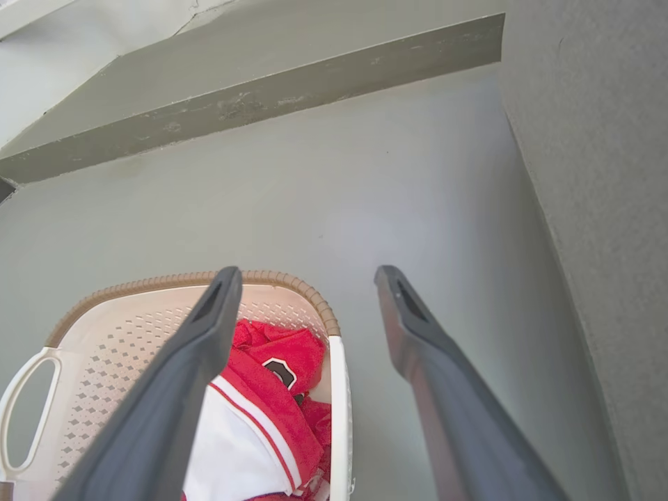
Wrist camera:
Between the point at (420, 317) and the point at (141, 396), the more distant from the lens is the point at (420, 317).
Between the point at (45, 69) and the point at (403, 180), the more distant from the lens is the point at (45, 69).
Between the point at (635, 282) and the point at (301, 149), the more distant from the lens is the point at (301, 149).
